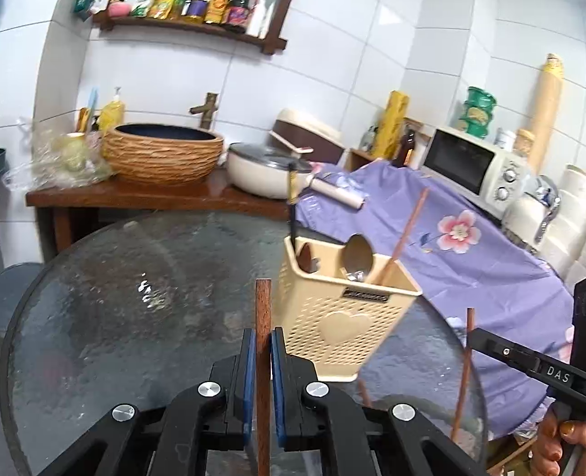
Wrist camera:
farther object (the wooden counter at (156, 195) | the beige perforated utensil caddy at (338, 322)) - The wooden counter
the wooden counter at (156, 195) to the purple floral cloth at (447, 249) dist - 89.3cm
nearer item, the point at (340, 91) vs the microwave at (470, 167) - The microwave at (470, 167)
